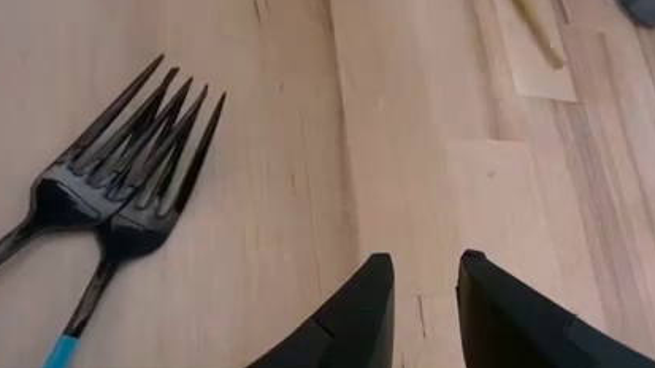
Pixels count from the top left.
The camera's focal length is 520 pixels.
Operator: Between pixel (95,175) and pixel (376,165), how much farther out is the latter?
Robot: 0.040 m.
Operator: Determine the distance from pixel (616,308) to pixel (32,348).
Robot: 0.215 m.
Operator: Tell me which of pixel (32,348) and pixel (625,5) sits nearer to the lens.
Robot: Pixel (32,348).
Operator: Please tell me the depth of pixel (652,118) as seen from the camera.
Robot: 0.273 m.
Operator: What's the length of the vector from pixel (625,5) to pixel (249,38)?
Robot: 0.243 m.
